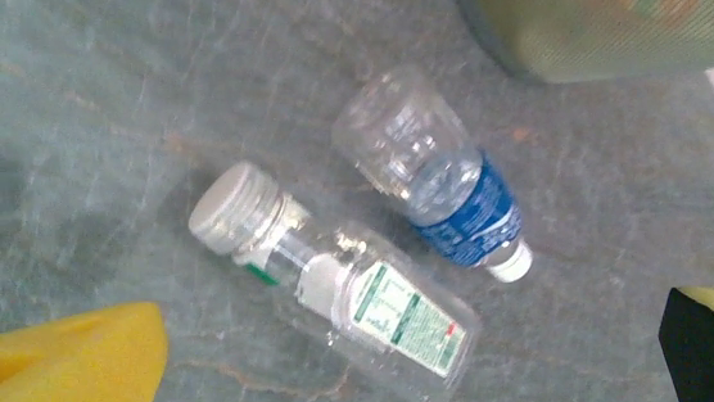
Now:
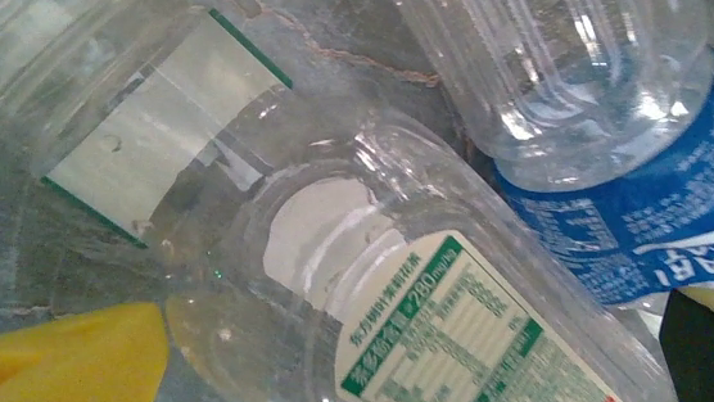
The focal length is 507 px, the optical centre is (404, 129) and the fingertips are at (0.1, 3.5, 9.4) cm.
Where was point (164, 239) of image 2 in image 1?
[283, 278]
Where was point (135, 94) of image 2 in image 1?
[270, 228]
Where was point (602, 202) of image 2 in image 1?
[452, 222]
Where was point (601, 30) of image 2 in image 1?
[432, 159]
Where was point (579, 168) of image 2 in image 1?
[441, 212]
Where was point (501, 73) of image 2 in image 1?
[401, 185]
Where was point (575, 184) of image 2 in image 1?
[441, 219]
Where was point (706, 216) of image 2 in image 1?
[491, 217]
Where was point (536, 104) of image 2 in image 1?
[417, 193]
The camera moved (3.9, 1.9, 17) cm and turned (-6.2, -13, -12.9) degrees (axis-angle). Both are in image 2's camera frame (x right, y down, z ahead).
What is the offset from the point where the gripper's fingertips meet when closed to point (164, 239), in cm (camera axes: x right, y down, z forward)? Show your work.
Same point in image 1: (283, 278)
Lens distortion: small
With the camera's turn undone = (283, 278) rotated by (6.2, 13, 12.9) degrees = (378, 200)
Disparity in x = 378 - 164 = 214 px
Pixels from centre = 378 - 404 = -26 px
Depth = (focal length · move right - pixels from centre · move ahead) / disparity = (507 · 3.9 - (-26) · 17) / 214 = (1977.3 - (-442)) / 214 = 2419.3 / 214 = 11.3 cm
Right of the camera = (x - centre x) · depth / focal length = (164 - 404) · 11.3 / 507 = -5.3 cm
Down from the camera = (y - centre y) · depth / focal length = (239 - 129) · 11.3 / 507 = 2.5 cm
From the fingertips = (right, down, depth) - fingertips = (-5.3, 2.5, 11.3) - (0.1, 3.5, 9.4) = (-5.4, -1.0, 1.9) cm
If I closed now, would that point be between the fingertips? no
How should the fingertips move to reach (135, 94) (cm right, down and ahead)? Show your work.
Same point in image 1: (270, 228)
Lens distortion: small
With the camera's turn undone = (270, 228) rotated by (6.2, 13, 12.9) degrees = (376, 152)
Disparity in x = 376 - 135 = 241 px
Pixels from centre = 376 - 404 = -28 px
Depth = (focal length · move right - pixels from centre · move ahead) / disparity = (507 · 3.9 - (-28) · 17) / 241 = (1977.3 - (-476)) / 241 = 2453.3 / 241 = 10.2 cm
Right of the camera = (x - centre x) · depth / focal length = (135 - 404) · 10.2 / 507 = -5.4 cm
Down from the camera = (y - centre y) · depth / focal length = (94 - 129) · 10.2 / 507 = -0.7 cm
From the fingertips = (right, down, depth) - fingertips = (-5.4, -0.7, 10.2) - (0.1, 3.5, 9.4) = (-5.5, -4.2, 0.8) cm
If I closed now, would that point be between the fingertips? no
